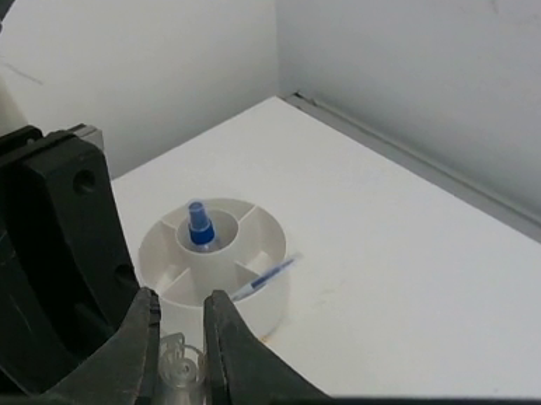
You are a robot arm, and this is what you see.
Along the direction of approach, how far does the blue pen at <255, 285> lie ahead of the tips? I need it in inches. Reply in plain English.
In the gripper's forward direction, the gap from the tips to the blue pen at <255, 285> measures 8.0 in.
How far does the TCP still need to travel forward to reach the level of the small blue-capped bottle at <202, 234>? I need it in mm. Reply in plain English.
To be level with the small blue-capped bottle at <202, 234>, the gripper must still advance 241 mm.
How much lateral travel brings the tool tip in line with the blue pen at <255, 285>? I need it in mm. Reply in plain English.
To line the gripper up with the blue pen at <255, 285>, it needs to move 61 mm to the right.
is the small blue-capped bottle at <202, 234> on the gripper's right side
yes
